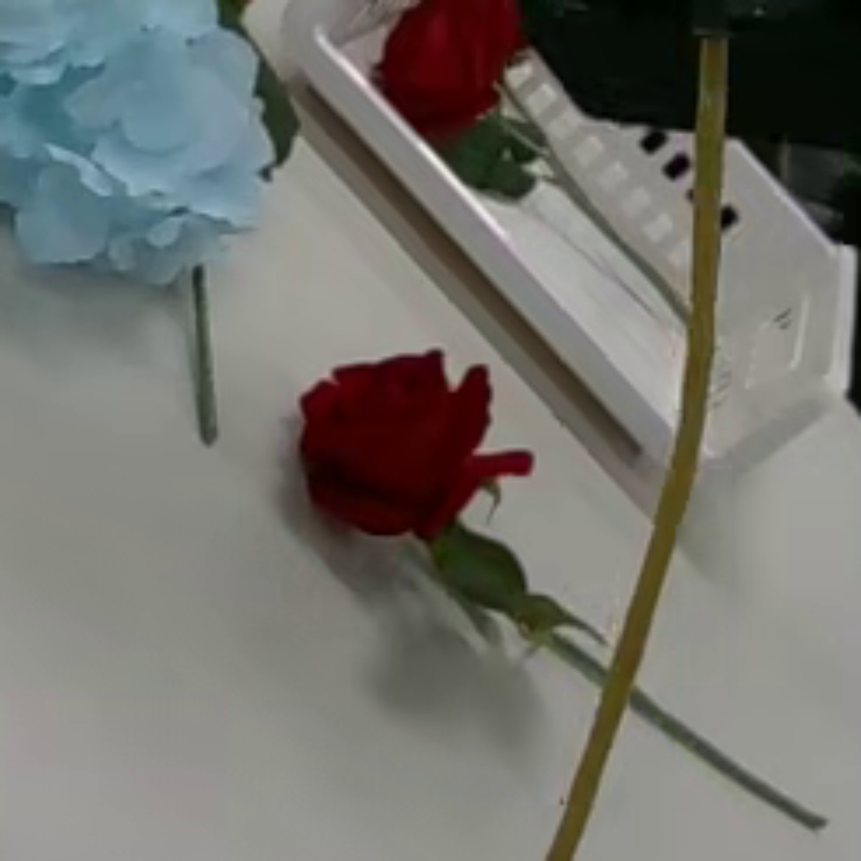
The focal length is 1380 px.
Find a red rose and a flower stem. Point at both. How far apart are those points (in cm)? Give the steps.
Red rose: pixel (404, 442), depth: about 55.4 cm
Flower stem: pixel (201, 281), depth: about 59.6 cm
Offset in the image plane: about 10.8 cm
Depth offset = 59.6 - 55.4 = 4.2 cm
Total distance = sqrt(offset in the image plane^2 + depth offset^2) = sqrt(10.8^2 + 4.2^2) = 11.6 cm
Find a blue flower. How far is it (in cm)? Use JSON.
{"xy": [106, 99], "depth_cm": 50.2}
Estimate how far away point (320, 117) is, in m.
0.780
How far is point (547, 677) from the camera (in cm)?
59.4
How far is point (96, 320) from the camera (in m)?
0.536
